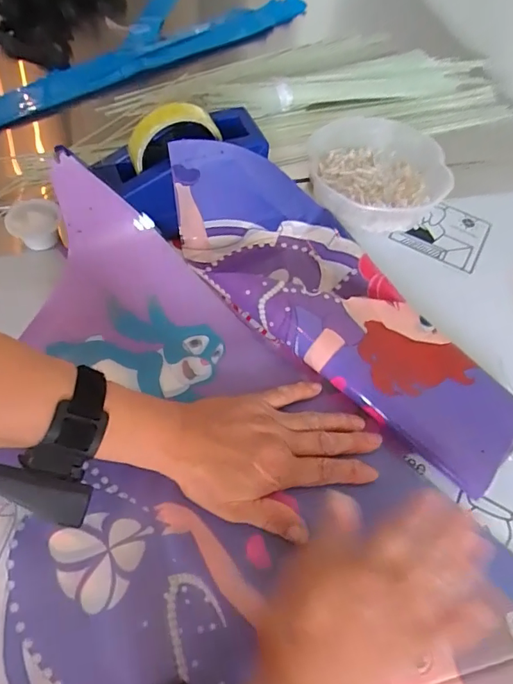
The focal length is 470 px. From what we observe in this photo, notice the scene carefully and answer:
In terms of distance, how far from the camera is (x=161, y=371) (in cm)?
41.2

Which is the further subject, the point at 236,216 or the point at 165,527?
the point at 236,216

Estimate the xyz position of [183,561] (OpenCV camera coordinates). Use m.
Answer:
(-0.053, 0.156, 0.339)

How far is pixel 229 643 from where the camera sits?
31.4 cm

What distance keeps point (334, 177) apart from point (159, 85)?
27.5 centimetres

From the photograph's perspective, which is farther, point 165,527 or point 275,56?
point 275,56

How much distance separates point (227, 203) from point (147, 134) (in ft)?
0.340

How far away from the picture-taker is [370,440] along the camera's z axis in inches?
15.59

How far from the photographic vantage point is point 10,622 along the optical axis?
309mm

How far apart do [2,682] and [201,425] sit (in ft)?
0.658

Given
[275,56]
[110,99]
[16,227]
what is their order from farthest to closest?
[275,56], [110,99], [16,227]

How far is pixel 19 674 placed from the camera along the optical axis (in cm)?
29.5

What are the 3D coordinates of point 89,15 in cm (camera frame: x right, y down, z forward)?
(-26.3, -51.3, 71.4)

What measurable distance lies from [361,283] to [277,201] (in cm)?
12.1

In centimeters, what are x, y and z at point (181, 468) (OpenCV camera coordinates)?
(-5.4, 9.0, 33.7)

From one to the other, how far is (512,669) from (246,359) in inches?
11.29

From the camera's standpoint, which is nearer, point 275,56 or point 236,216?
point 236,216

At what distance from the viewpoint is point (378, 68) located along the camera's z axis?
2.165 feet

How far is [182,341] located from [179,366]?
27 millimetres

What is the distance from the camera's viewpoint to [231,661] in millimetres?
309

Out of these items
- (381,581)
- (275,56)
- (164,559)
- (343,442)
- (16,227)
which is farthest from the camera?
(275,56)

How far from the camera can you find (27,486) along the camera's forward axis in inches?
12.02

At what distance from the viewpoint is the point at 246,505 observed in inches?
13.60
